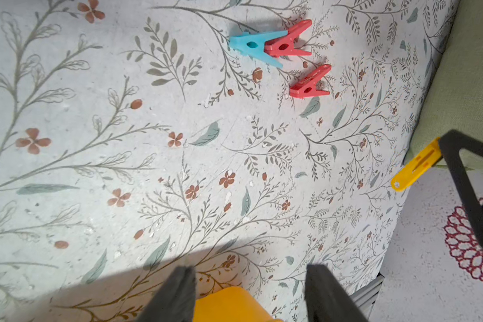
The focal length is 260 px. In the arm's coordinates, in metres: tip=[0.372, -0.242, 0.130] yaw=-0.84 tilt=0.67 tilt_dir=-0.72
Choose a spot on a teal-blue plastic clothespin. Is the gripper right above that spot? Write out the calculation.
Teal-blue plastic clothespin: at (251, 45)
Where the gripper would land: (147, 149)
Gap right in the image ≈ 0.089 m
Gap up in the image ≈ 0.063 m
Image right, in the arm's axes = (cos(yaw), sin(yaw)) = (cos(-0.84), sin(-0.84)) = (0.667, -0.745)
Image up, in the arm's axes = (-sin(yaw), cos(yaw)) = (0.745, 0.667)
Move = gap right · image right + gap up · image up = 0.089 · (0.667, -0.745) + 0.063 · (0.745, 0.667) = (0.106, -0.024) m
Target = tip + move = (0.372, -0.242) + (0.106, -0.024) = (0.478, -0.266) m
Distance to move = √(0.106² + (-0.024)²) = 0.109 m
Lined up (within 0.02 m)? 0.109 ≥ 0.02, so no
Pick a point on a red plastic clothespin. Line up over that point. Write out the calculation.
Red plastic clothespin: at (287, 41)
Where the gripper would land: (147, 149)
Gap right in the image ≈ 0.125 m
Gap up in the image ≈ 0.064 m
Image right, in the arm's axes = (cos(yaw), sin(yaw)) = (cos(-0.84), sin(-0.84)) = (0.667, -0.745)
Image up, in the arm's axes = (-sin(yaw), cos(yaw)) = (0.745, 0.667)
Move = gap right · image right + gap up · image up = 0.125 · (0.667, -0.745) + 0.064 · (0.745, 0.667) = (0.131, -0.050) m
Target = tip + move = (0.372, -0.242) + (0.131, -0.050) = (0.503, -0.292) m
Distance to move = √(0.131² + (-0.050)²) = 0.140 m
Lined up to begin with (within 0.02 m)? 0.140 ≥ 0.02, so no
